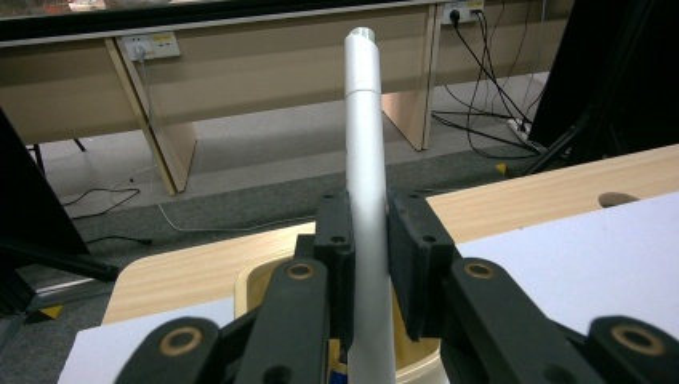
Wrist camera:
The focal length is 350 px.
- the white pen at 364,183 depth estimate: 10.4 centimetres
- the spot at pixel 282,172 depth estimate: 170.0 centimetres
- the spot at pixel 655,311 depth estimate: 26.2 centimetres
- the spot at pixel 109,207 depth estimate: 155.1 centimetres
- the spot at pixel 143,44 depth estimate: 123.5 centimetres
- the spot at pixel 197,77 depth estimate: 135.2 centimetres
